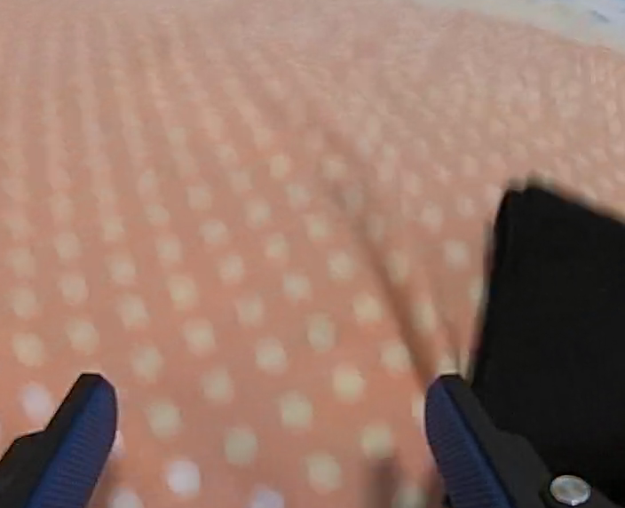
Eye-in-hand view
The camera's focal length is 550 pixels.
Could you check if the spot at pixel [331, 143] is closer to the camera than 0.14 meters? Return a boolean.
false

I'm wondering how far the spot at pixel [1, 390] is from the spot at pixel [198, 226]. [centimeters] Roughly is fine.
approx. 10 centimeters

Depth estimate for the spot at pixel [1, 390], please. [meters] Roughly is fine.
approx. 0.16 meters

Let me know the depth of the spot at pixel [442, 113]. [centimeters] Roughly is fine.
approx. 29 centimeters

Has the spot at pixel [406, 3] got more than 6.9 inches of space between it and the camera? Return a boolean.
true

